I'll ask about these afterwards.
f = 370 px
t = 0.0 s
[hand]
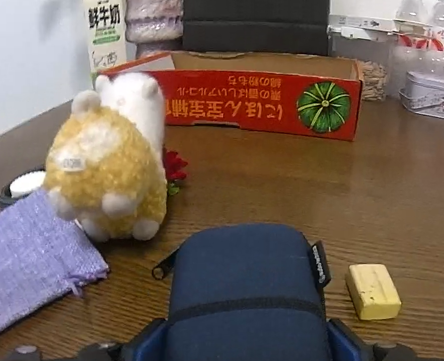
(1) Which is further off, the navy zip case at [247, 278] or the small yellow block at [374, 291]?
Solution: small yellow block
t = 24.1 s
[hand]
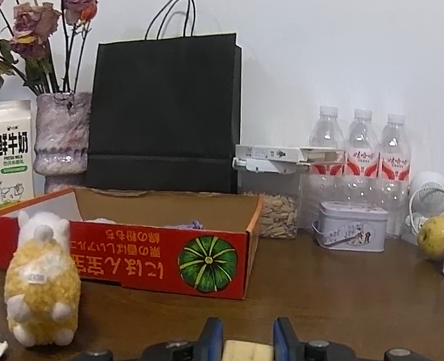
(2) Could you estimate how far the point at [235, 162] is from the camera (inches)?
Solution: 22.8
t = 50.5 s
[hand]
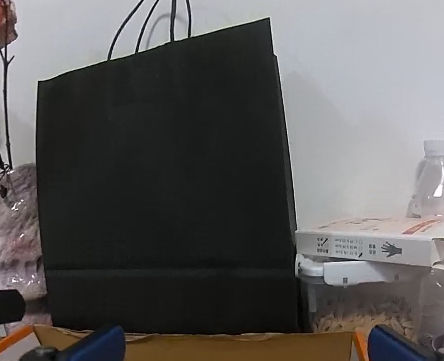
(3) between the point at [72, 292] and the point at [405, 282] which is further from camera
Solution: point at [72, 292]
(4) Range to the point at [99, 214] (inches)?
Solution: 13.0
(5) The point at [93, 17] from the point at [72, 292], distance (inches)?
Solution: 13.8
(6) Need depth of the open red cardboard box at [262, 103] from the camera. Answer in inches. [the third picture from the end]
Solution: 16.2
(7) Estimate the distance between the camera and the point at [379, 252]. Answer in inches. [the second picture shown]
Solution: 20.9
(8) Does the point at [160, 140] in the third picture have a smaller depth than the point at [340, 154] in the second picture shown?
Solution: yes
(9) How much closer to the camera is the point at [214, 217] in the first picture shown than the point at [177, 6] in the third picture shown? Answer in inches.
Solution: 6.4
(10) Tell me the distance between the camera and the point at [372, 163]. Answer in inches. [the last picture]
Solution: 14.9
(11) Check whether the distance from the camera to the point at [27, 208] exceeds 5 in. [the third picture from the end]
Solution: yes
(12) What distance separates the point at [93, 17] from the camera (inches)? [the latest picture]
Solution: 17.7
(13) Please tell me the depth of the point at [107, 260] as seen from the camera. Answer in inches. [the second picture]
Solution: 14.7
